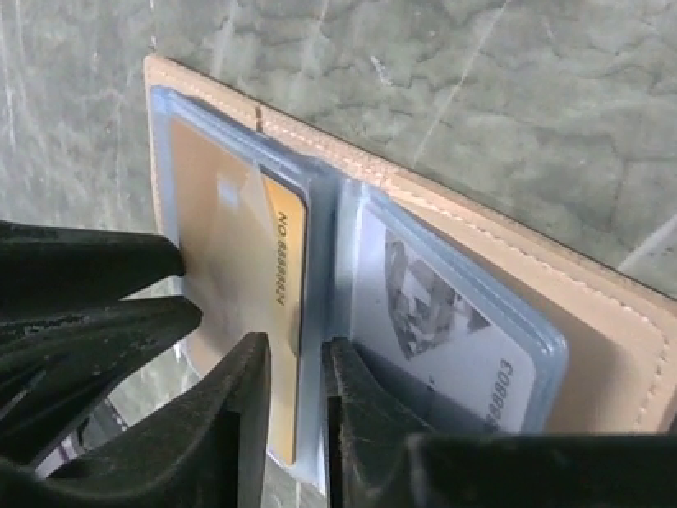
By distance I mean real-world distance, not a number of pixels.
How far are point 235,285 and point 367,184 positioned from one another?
0.181 ft

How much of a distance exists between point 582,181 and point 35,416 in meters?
0.140

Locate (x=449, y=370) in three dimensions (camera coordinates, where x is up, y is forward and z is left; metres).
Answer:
(-0.021, 0.116, -0.020)

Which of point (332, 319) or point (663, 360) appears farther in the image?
point (332, 319)

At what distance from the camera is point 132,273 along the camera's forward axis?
0.581ft

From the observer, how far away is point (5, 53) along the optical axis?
31.9 cm

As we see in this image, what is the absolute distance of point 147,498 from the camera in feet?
0.153

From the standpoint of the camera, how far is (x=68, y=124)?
0.896 ft

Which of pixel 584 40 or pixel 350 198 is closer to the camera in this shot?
pixel 584 40

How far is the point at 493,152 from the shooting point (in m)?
0.105

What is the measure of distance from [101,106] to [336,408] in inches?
7.08

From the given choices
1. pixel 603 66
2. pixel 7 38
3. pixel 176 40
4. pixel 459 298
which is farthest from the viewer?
pixel 7 38

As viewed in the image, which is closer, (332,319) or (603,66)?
(603,66)

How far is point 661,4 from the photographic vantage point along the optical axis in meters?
0.079

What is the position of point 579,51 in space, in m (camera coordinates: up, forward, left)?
(0.027, 0.089, -0.033)

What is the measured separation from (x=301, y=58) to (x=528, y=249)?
64 mm

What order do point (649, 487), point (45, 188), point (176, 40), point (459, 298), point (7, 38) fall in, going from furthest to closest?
point (45, 188) → point (7, 38) → point (176, 40) → point (459, 298) → point (649, 487)

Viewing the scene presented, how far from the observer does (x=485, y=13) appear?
9.9 centimetres

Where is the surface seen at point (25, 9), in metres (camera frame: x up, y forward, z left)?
(0.105, 0.273, 0.134)

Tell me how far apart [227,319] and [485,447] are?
15.0 centimetres

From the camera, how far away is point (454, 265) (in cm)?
11.0

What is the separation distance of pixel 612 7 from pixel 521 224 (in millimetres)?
35

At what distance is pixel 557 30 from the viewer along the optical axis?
90mm
